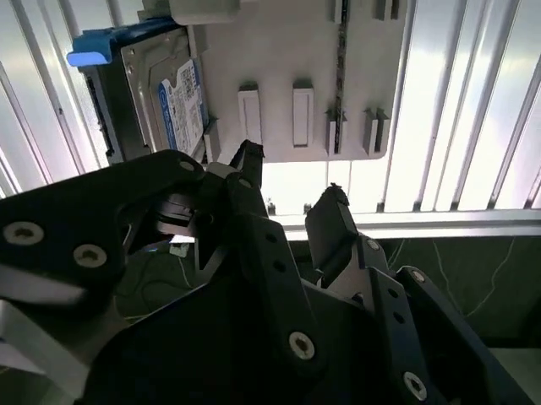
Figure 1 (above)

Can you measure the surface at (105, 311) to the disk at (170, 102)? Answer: Roughly 16.1 centimeters.
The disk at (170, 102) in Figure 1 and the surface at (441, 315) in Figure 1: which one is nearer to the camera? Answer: The surface at (441, 315) in Figure 1 is in front.
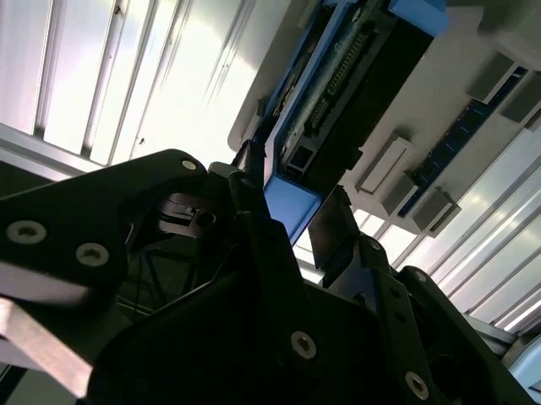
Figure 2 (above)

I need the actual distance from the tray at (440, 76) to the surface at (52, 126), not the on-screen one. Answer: Just about 31.2 centimeters.
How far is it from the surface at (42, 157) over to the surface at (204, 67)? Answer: I'd say 16.7 centimeters.
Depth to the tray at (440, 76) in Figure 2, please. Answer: The camera is 24.8 centimeters from the tray at (440, 76) in Figure 2.
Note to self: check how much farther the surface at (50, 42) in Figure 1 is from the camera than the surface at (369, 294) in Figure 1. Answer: The gap is 19.5 centimeters.
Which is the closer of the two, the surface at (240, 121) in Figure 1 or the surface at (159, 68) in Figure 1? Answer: Looks like the surface at (159, 68) in Figure 1.
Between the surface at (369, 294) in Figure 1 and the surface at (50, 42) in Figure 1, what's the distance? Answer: About 33.2 centimeters.
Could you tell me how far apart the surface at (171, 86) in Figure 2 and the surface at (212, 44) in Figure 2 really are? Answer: ~4.5 centimeters
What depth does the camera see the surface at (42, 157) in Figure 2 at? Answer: 29.2 centimeters, roughly.
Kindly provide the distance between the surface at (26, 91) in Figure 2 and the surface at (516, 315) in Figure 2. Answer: 54.3 centimeters
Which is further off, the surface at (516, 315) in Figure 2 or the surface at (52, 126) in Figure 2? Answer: The more distant is the surface at (516, 315) in Figure 2.
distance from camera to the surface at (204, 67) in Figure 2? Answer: It's about 25.5 centimeters away.
